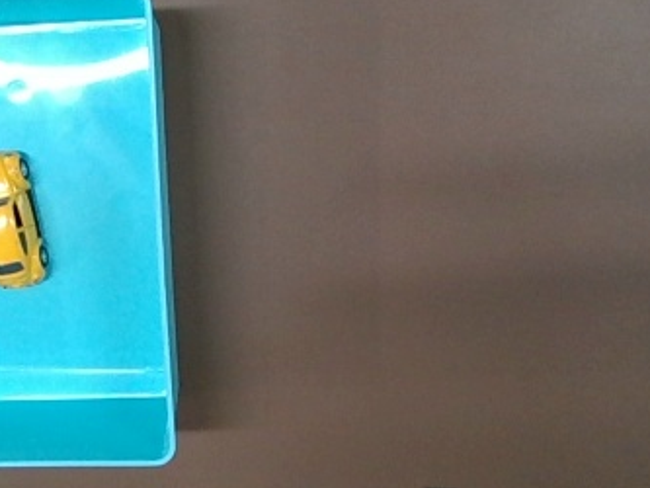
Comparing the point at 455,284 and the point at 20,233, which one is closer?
the point at 20,233

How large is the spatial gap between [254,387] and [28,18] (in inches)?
13.17

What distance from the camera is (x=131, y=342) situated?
0.601m

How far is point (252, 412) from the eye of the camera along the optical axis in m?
0.618

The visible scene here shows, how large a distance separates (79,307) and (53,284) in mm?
28

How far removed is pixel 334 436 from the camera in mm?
626

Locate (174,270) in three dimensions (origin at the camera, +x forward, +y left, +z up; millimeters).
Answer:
(592, 120, -21)

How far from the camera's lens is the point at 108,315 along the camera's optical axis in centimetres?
59.6

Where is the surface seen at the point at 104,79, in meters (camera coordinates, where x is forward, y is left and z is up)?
(0.563, 0.168, 0.126)

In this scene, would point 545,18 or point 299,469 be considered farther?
point 299,469

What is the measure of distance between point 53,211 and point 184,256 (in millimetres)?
109

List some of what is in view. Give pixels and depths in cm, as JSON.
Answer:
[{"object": "yellow beetle car", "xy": [4, 219], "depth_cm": 54.4}]

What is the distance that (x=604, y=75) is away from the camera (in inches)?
23.27

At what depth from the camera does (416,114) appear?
1.921 ft

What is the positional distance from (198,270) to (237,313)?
0.047m

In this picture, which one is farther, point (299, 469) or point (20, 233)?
point (299, 469)

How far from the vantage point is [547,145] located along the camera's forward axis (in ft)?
1.960

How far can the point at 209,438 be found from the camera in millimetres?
619
